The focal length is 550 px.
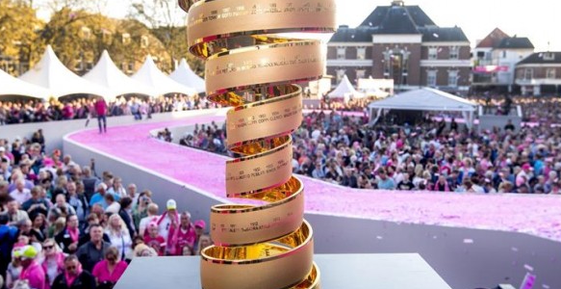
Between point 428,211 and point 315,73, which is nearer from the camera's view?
point 315,73

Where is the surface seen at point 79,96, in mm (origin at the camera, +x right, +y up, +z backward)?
(-14268, 3379, -39162)

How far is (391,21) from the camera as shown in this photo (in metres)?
68.0

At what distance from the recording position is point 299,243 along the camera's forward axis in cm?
388

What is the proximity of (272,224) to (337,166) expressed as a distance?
969cm

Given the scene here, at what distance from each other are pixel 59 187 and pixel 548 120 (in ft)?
88.5

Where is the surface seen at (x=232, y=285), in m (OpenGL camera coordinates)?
(-0.30, -0.88, -3.42)

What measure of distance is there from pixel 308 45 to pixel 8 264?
5.90m

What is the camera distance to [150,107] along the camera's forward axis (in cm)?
3105

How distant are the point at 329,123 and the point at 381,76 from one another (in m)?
44.9

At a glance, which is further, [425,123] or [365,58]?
[365,58]

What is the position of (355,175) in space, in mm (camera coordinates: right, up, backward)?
(1634, -681, -12014)

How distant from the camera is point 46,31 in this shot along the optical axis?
126 ft

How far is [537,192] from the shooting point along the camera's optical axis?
11.2 metres

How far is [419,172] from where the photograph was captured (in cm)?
1214

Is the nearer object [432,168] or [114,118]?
[432,168]

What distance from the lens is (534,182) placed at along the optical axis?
38.7 feet

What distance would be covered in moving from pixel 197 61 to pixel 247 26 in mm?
49534

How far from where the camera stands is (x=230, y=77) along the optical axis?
11.3 ft

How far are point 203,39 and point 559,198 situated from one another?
25.5 feet

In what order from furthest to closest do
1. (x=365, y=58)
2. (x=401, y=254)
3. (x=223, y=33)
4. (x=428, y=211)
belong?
(x=365, y=58), (x=428, y=211), (x=401, y=254), (x=223, y=33)

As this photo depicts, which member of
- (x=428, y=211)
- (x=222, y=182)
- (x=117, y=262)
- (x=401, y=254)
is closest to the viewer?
(x=401, y=254)

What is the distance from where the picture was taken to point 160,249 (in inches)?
317
